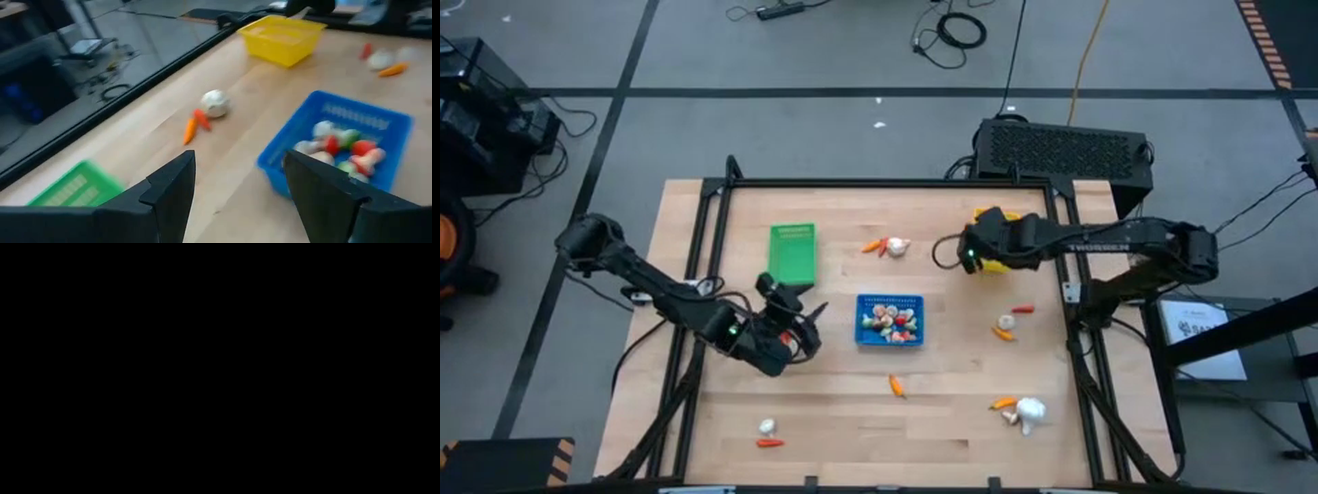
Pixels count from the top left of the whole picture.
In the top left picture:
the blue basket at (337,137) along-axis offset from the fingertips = 0.17 m
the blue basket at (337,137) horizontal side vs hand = right
